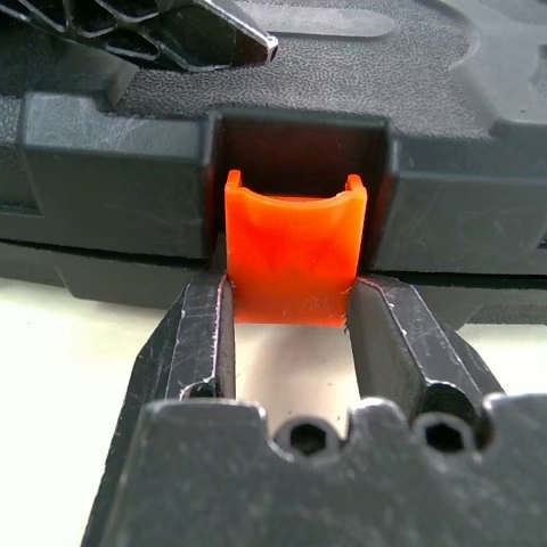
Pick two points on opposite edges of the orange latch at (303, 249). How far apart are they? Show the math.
Actual size ≈ 2.7 cm
Edge pixels: (226, 247), (360, 251)
Apparent size = √((360 - 226)² + (251 - 247)²) = 134 px
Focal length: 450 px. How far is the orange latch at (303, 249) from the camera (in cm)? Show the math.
Depth = focal length · actual size / apparent size = 450 · 2.7 / 134 = 9.1 cm
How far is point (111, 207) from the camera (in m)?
0.09
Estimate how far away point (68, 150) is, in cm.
8.6
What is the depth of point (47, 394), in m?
0.12
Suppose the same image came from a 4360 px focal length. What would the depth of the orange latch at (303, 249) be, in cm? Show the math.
Depth = focal length · actual size / apparent size = 4360 · 2.7 / 134 = 87.9 cm
